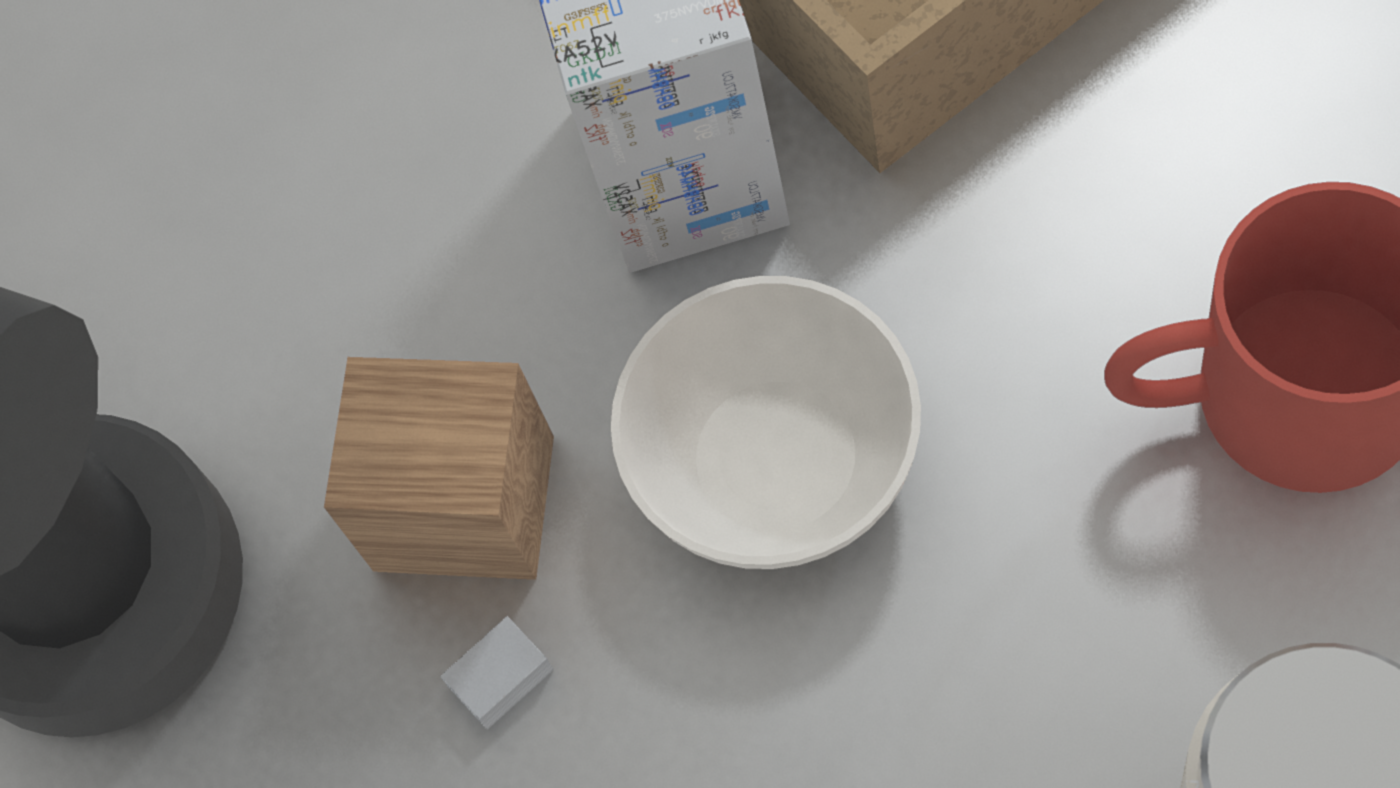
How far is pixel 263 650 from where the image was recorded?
0.910m

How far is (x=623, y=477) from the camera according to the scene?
0.873m

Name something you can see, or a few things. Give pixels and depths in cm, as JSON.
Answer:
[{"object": "bowl", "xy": [766, 421], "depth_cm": 91.6}, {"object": "box", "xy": [669, 121], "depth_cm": 85.7}]

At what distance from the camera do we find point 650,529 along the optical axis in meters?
0.909

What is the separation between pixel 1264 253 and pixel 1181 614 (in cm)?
12.9

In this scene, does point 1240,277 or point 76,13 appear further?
point 76,13

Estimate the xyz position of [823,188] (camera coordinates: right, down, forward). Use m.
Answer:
(0.047, -0.078, 0.954)

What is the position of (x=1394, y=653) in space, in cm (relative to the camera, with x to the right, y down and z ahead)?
(23.8, 8.9, 85.8)

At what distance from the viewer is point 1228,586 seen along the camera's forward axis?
87.4cm

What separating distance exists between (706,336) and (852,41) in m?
0.118

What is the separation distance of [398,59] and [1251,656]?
40.7cm

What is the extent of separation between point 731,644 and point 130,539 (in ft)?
0.702

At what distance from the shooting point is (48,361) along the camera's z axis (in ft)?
2.459

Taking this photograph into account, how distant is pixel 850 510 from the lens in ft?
2.923

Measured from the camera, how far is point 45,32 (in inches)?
40.41

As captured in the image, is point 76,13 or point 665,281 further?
point 76,13

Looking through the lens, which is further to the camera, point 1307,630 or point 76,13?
point 76,13

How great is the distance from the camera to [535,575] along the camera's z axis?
90.6 cm
